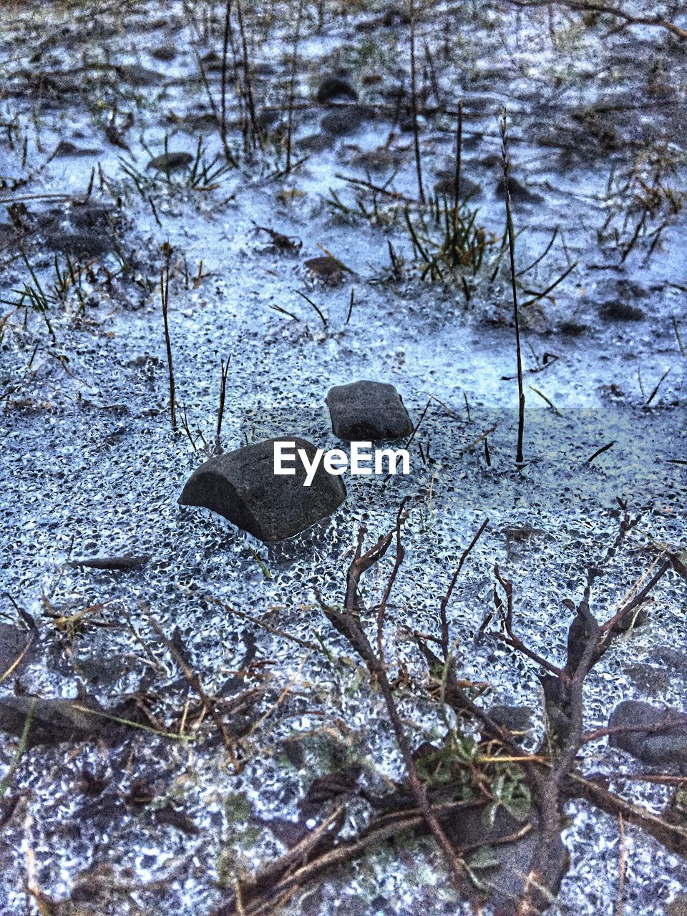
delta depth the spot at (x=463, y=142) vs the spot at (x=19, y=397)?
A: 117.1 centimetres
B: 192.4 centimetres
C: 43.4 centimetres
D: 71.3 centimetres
C: 43.4 centimetres
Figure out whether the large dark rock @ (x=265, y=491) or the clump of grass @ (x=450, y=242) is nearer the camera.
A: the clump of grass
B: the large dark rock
B: the large dark rock
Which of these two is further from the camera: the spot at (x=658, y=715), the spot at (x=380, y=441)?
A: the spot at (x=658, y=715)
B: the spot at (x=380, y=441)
B: the spot at (x=380, y=441)
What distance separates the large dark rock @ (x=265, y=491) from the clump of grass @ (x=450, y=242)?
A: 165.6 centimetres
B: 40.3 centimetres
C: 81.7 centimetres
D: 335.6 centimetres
B: 40.3 centimetres
